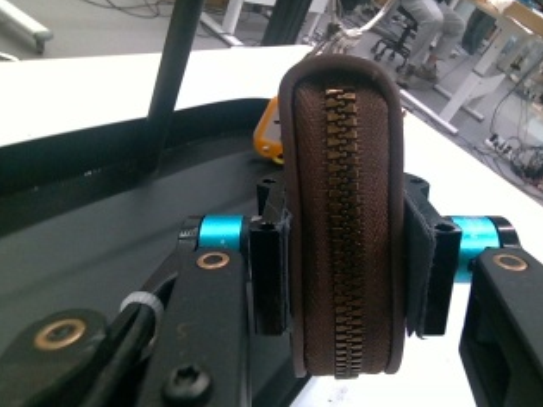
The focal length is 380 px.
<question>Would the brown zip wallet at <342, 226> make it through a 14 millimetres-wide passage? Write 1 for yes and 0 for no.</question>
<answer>0</answer>
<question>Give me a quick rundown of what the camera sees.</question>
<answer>A black gripper with bright blue cylindrical parts is pinching a dark brown zippered case upright between its jaws. Below and behind it are a black tray and a white tabletop, with a yellow-orange object partly hidden behind the case. Further back there are desks, cables and a seated person's legs.</answer>
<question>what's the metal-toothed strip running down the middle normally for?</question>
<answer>It's a zipper, used to open and close the item it's sewn into.</answer>
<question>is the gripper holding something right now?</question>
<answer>Yes, it is.</answer>
